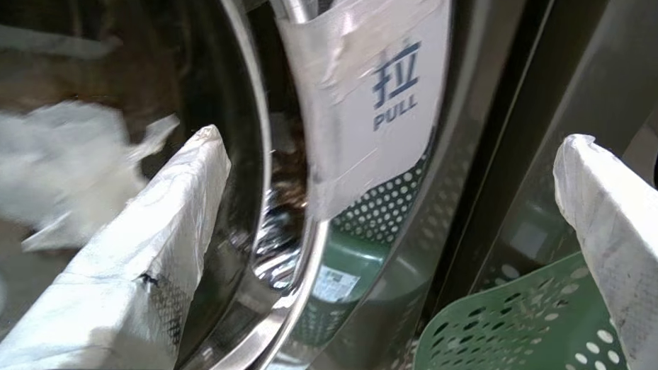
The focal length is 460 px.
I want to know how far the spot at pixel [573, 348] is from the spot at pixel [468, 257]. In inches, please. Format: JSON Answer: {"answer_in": 8.0}
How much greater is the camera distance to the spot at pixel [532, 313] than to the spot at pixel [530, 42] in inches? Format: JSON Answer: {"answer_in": 9.9}
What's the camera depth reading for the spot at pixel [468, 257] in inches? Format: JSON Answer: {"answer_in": 16.0}
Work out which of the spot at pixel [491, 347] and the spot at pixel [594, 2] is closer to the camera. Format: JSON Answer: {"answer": "spot at pixel [594, 2]"}
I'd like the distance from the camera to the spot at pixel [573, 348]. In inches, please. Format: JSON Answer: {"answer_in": 19.5}
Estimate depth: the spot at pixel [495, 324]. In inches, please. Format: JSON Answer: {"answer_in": 19.3}
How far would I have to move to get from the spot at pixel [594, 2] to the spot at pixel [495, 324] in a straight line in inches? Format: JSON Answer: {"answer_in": 14.2}
